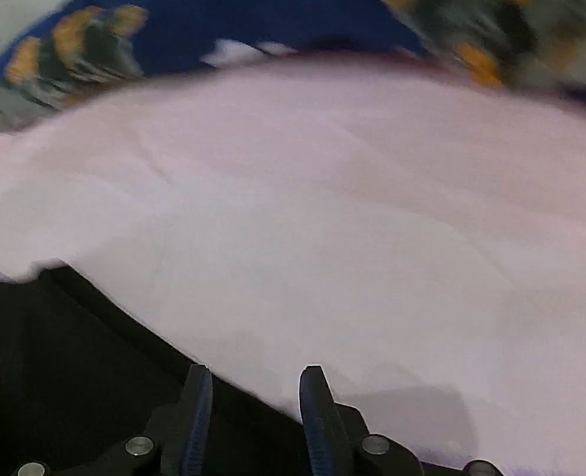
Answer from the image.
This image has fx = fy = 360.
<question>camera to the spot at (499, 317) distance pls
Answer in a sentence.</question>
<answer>The camera is separated from the spot at (499, 317) by 15.9 cm.</answer>
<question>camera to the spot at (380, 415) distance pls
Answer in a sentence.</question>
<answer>The camera is separated from the spot at (380, 415) by 14.8 cm.</answer>
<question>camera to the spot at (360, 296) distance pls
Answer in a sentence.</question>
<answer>The camera is separated from the spot at (360, 296) by 18.0 cm.</answer>
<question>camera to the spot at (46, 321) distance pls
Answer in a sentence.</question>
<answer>The camera is separated from the spot at (46, 321) by 19.7 cm.</answer>
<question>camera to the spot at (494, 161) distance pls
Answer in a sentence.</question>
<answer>The camera is separated from the spot at (494, 161) by 20.1 cm.</answer>
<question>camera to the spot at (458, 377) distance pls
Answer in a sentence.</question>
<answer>The camera is separated from the spot at (458, 377) by 14.9 cm.</answer>
